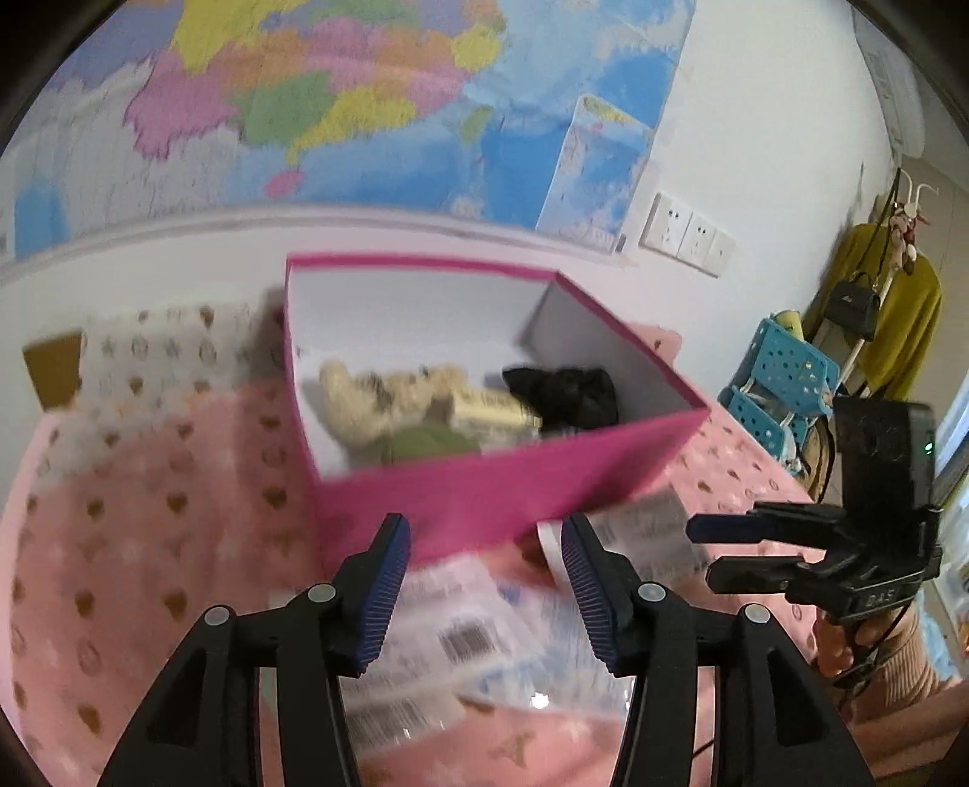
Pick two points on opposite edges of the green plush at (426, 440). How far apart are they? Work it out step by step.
Real span ≈ 5.0 cm
Endpoints: (384, 446), (463, 435)
Apparent span = √((463 - 384)² + (446 - 435)²) = 80 px
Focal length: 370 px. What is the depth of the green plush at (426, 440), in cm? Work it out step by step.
Depth = focal length × real span / apparent span = 370 × 5.0 / 80 = 23.1 cm
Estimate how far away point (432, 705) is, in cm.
14.9
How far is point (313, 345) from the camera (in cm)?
33.2
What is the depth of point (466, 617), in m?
0.182
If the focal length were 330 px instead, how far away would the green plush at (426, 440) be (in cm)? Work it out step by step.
Depth = focal length × real span / apparent span = 330 × 5.0 / 80 = 20.6 cm
